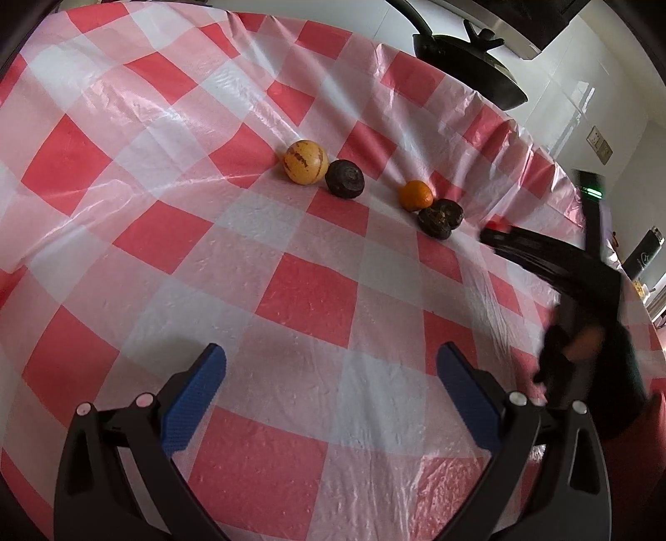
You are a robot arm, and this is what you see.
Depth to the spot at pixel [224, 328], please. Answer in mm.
Around 126mm.
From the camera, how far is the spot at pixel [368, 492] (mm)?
Around 92mm.
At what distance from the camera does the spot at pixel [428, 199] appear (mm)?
Around 272mm.
